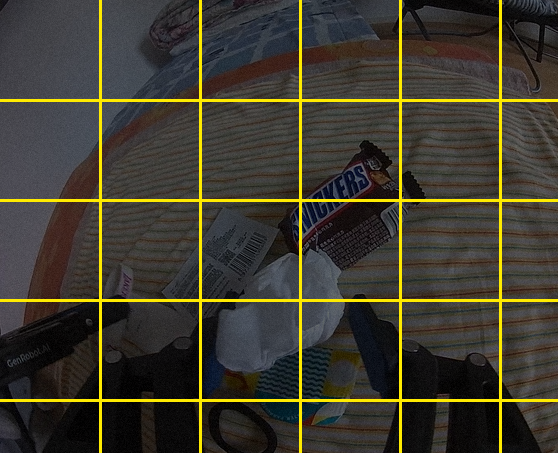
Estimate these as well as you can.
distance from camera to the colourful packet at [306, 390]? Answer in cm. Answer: around 9.2 centimeters
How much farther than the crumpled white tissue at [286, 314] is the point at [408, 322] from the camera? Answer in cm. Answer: around 2.5 centimeters
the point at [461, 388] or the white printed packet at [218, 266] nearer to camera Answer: the point at [461, 388]
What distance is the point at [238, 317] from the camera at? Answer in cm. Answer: around 8.0 centimeters
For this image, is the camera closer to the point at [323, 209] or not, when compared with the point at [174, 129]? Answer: yes
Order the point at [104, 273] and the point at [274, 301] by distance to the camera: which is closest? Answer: the point at [274, 301]
